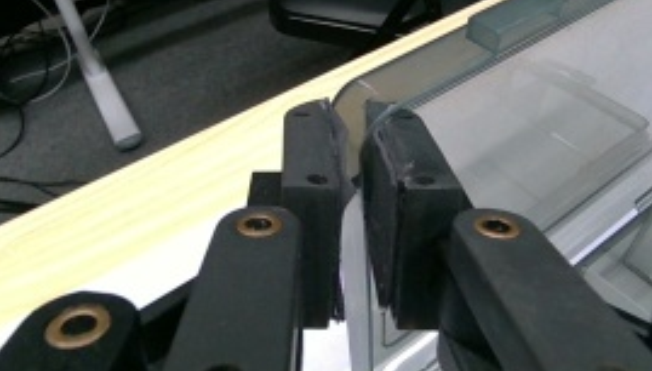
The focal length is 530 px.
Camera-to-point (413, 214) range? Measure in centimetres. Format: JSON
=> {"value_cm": 7.9}
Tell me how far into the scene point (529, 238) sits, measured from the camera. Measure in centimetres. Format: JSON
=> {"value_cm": 7.0}
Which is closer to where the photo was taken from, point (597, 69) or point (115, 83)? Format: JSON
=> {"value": "point (597, 69)"}
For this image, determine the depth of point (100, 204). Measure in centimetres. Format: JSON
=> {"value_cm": 34.6}
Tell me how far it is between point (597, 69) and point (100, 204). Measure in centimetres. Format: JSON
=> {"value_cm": 30.1}
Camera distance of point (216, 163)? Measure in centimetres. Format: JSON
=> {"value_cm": 36.3}
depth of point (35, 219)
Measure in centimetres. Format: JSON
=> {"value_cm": 34.2}
